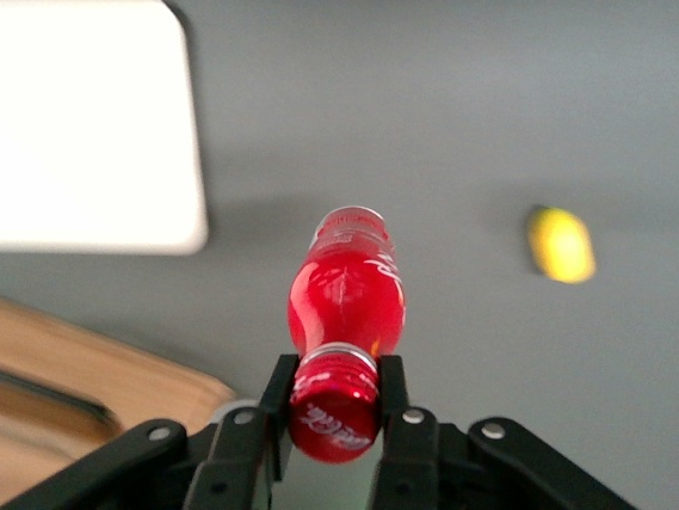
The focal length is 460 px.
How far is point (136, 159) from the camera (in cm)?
47.7
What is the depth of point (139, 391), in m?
0.53
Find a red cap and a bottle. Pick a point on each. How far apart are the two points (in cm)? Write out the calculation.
Red cap: at (334, 425), depth ≈ 12.0 cm
Bottle: at (347, 297), depth ≈ 16.3 cm
Difference in the image plane ≈ 2.7 cm
Depth difference = 16.3 − 12.0 = 4.3 cm
Total distance = √(difference in the image plane² + depth difference²) = √(2.7² + 4.3²) = 5.1 cm
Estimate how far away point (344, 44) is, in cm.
43.7
